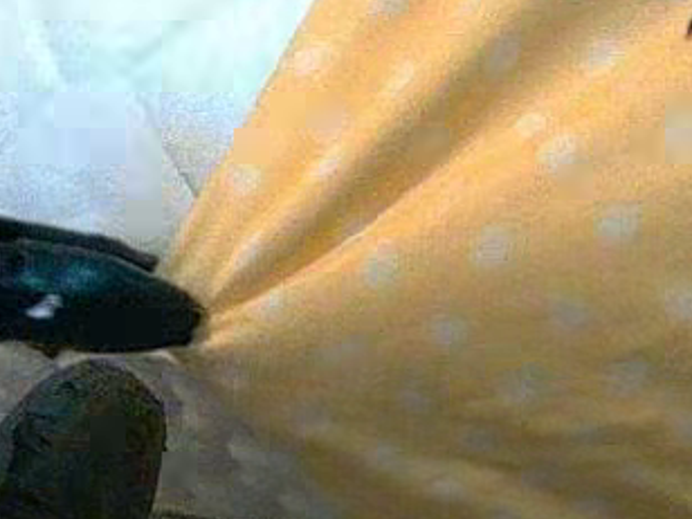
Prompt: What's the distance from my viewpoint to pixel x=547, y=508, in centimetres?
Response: 30.3 centimetres

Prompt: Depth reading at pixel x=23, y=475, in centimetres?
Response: 7.5 centimetres

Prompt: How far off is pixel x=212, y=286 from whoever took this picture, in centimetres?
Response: 27.0 centimetres

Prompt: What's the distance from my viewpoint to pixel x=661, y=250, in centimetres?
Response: 23.7 centimetres

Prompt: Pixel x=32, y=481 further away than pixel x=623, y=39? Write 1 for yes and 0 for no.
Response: 0

